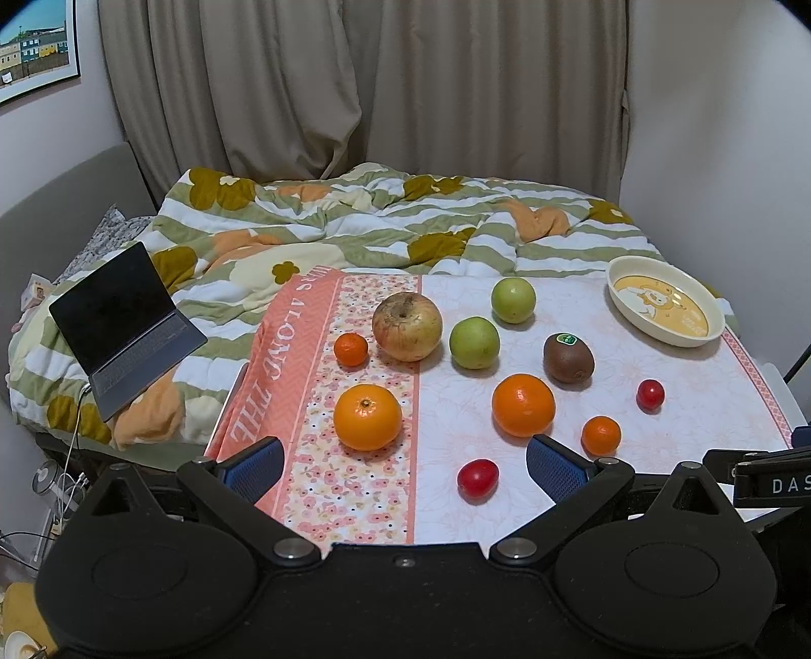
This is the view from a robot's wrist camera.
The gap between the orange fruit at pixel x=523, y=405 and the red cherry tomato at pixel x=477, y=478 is 3.6 centimeters.
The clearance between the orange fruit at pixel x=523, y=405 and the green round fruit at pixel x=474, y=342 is 4.5 centimeters.
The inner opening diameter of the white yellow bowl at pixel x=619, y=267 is 19.1 centimeters.
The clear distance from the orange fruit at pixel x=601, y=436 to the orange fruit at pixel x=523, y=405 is 3.1 centimeters.
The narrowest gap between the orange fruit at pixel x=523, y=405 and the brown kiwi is 4.6 centimeters.
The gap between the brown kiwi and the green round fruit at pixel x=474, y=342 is 4.9 centimeters.
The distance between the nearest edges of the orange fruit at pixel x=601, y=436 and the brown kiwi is 5.5 centimeters.
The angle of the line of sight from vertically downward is 49°.
